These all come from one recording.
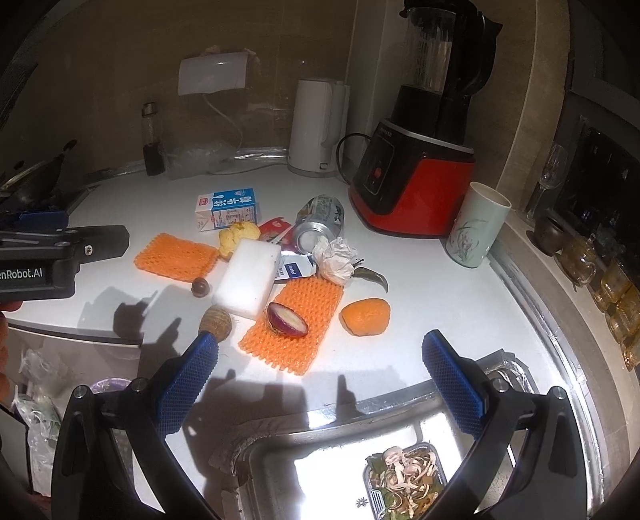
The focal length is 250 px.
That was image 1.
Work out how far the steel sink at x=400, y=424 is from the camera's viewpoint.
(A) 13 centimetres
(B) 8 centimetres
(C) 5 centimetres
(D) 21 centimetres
(D)

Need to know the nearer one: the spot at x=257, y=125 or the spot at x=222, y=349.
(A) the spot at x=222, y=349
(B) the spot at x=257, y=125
(A)

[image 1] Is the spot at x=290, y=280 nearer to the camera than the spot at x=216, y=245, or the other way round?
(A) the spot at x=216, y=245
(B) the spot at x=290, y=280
(B)

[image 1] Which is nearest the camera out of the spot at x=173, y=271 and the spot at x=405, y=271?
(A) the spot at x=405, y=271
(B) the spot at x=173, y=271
(B)

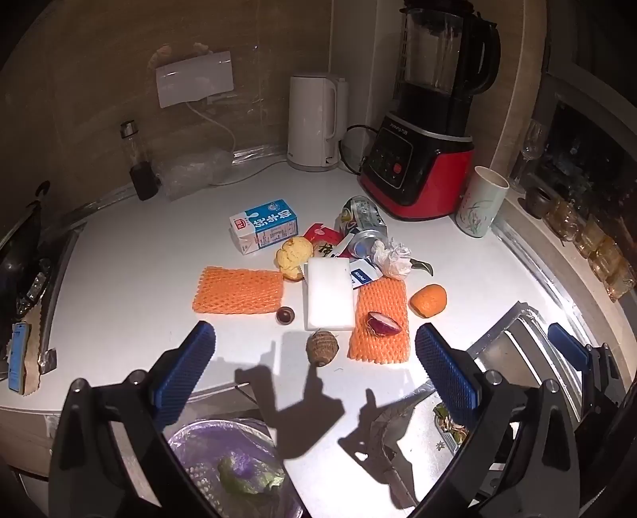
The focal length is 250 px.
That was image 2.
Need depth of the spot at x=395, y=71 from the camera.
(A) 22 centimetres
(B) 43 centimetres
(B)

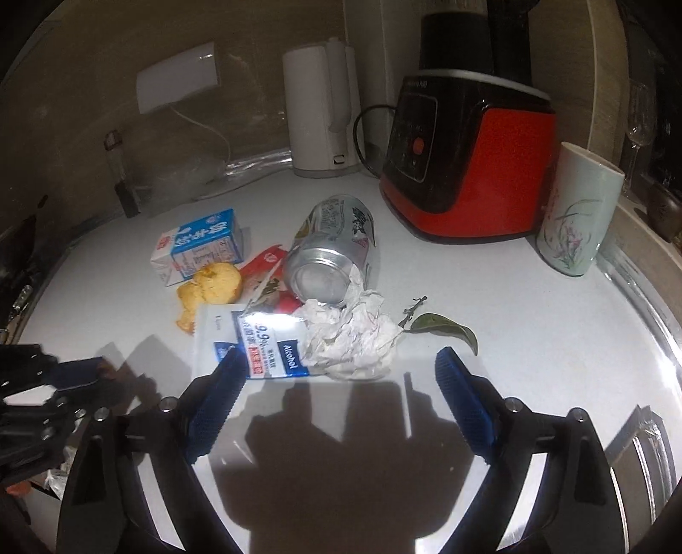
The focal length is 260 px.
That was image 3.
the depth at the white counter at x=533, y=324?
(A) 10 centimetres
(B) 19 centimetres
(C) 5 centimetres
(B)

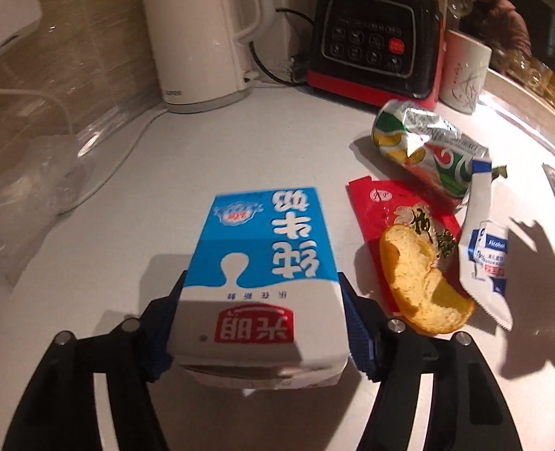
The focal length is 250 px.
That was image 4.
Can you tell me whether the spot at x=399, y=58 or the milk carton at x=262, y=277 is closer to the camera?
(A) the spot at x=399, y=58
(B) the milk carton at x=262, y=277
(B)

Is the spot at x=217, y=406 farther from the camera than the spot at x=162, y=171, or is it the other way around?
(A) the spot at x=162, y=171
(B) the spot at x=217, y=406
(A)

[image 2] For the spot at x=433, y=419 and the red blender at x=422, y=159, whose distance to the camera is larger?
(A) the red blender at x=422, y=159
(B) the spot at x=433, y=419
(A)

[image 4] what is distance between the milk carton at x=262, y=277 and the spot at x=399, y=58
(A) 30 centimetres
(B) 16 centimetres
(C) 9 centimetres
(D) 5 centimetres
(A)

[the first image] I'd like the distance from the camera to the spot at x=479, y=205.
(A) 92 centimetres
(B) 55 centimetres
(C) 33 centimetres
(C)

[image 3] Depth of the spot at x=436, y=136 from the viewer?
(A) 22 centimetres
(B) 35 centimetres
(A)

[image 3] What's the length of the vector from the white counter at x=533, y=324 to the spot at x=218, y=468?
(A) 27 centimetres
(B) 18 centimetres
(A)

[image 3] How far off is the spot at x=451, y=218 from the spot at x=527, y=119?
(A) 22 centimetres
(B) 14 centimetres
(B)

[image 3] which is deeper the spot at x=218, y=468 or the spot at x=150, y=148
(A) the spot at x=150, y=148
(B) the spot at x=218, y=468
(A)

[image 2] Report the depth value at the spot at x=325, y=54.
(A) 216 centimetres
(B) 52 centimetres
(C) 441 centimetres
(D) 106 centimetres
(B)

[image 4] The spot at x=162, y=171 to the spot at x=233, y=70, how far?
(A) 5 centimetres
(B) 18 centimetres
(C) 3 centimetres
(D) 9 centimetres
(B)

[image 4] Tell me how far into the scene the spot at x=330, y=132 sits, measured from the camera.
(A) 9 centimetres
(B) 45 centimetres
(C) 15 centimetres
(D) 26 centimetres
(D)

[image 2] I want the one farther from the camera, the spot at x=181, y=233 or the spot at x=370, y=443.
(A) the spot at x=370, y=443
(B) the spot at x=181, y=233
(B)

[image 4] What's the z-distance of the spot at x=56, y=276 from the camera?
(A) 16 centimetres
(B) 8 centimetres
(A)

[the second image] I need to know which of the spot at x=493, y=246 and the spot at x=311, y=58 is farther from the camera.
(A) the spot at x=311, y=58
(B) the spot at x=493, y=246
(A)

